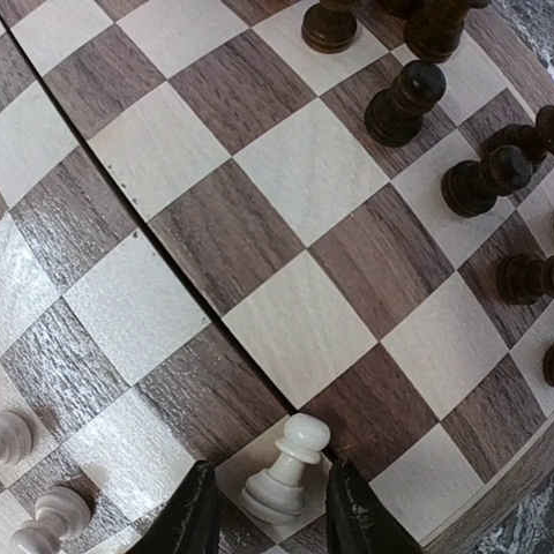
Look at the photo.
Fingertips to the white pawn at (271, 499), what's the distance?
0.6 cm
Fingertips to the board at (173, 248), what's the distance?
A: 4.1 cm B: 6.4 cm
B: 6.4 cm
